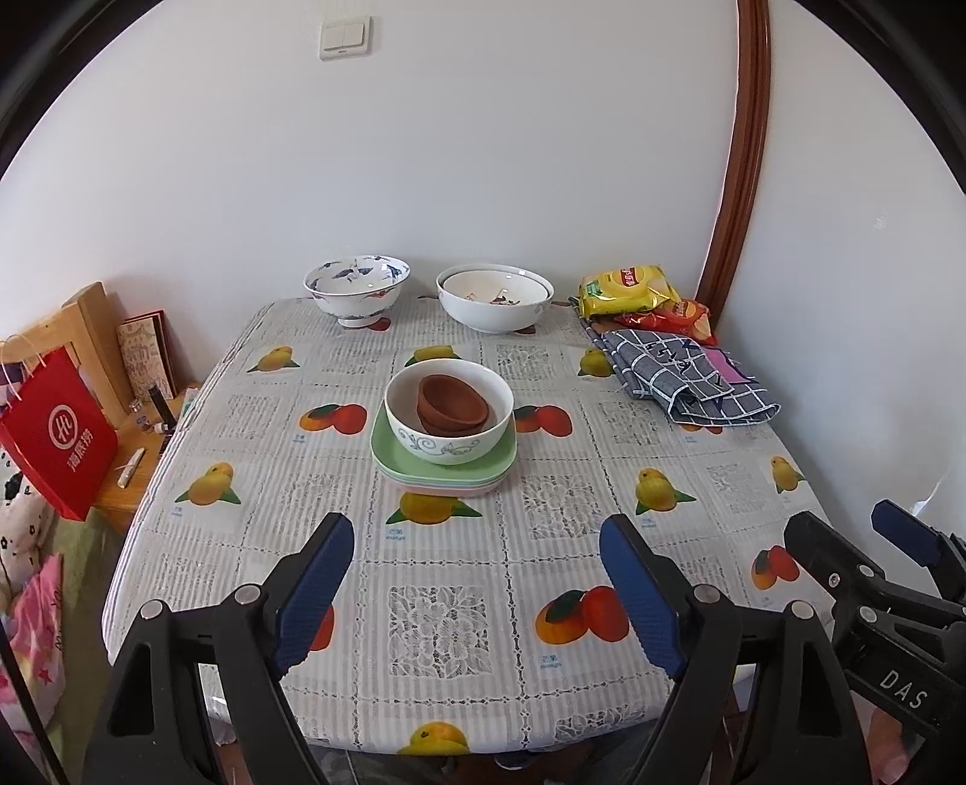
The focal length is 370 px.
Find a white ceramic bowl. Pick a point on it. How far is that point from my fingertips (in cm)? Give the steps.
Where the fingertips would meet: at (476, 516), depth ≈ 13.1 cm
White ceramic bowl: at (444, 451), depth ≈ 31.8 cm
Ahead = object depth − fingertip depth = 31.8 − 13.1 = 18.7 cm
Right of the fingertips ≈ -2.8 cm
Down from the fingertips ≈ -0.8 cm
Straight-line distance = √(ahead² + right² + down²) = √(18.7² + (-2.8)² + (-0.8)²) = 18.9 cm
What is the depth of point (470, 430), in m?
0.344
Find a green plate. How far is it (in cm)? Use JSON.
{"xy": [400, 464], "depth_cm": 33.7}
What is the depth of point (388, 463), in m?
0.332
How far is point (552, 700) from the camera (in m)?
0.216
